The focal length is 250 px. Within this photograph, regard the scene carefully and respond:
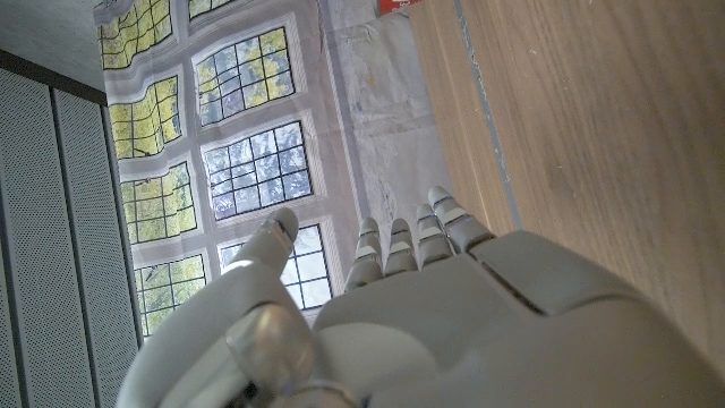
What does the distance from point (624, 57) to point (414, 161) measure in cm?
43.0

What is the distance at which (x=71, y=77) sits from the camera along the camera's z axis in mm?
1285

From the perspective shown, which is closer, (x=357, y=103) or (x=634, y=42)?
(x=634, y=42)

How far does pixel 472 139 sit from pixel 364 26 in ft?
1.359

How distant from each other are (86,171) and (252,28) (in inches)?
49.09

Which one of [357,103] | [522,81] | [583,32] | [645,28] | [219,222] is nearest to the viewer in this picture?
[645,28]

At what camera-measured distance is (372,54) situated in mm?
585

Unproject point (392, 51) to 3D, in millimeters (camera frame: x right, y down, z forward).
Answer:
(82, -336, 579)

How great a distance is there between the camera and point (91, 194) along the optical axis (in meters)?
1.231

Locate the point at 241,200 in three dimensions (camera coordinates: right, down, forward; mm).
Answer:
(-282, -24, 618)

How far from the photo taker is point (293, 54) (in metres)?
0.610

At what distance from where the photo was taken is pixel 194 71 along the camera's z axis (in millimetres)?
680

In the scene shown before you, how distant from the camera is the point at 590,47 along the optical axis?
0.143 m

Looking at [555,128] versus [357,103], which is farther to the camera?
[357,103]

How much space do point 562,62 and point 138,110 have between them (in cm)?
100.9

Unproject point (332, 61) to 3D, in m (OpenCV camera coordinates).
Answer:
(-0.058, -0.323, 0.594)

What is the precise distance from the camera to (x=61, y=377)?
97.9 cm

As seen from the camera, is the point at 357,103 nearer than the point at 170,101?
Yes

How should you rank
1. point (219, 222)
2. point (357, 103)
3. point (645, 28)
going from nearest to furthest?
point (645, 28) → point (357, 103) → point (219, 222)

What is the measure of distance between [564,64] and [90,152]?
1.865 meters

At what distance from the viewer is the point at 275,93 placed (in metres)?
0.612

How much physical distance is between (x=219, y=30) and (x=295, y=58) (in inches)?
9.36

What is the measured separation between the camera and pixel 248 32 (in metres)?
0.640
